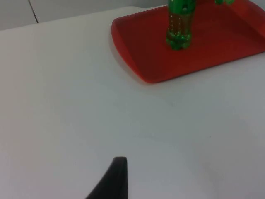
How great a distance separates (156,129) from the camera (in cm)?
46.9

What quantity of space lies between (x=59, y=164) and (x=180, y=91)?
0.273 metres

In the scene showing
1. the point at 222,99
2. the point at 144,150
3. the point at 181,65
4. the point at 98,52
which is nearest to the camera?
the point at 144,150

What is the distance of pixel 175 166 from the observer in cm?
42.2

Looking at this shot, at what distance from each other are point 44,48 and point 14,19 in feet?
0.420

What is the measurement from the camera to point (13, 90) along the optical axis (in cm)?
54.6

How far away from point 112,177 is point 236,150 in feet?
1.281

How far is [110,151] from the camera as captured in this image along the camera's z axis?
0.444 metres

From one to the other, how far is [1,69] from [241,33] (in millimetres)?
580

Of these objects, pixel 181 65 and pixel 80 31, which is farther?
pixel 80 31

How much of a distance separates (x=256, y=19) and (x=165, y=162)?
0.465 meters

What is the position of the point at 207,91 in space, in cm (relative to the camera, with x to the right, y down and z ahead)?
(15.0, -2.6, 52.3)

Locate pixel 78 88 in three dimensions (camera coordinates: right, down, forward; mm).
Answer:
(-118, -33, 543)

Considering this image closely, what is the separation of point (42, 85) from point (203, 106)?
1.121 feet

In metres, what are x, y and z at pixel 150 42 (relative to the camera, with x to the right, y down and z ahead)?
(0.041, -0.153, 0.626)

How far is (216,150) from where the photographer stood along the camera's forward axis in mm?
438

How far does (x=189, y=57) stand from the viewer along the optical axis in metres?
0.586

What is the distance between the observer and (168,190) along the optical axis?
39.8 cm

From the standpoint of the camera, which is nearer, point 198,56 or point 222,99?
point 222,99

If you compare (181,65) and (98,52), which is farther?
(98,52)

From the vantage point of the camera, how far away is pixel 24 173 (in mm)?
425

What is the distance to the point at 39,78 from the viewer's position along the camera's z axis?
0.567 meters

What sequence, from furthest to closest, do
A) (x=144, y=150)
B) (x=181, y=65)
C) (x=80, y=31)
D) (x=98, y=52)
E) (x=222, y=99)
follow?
(x=80, y=31) > (x=98, y=52) > (x=181, y=65) > (x=222, y=99) > (x=144, y=150)
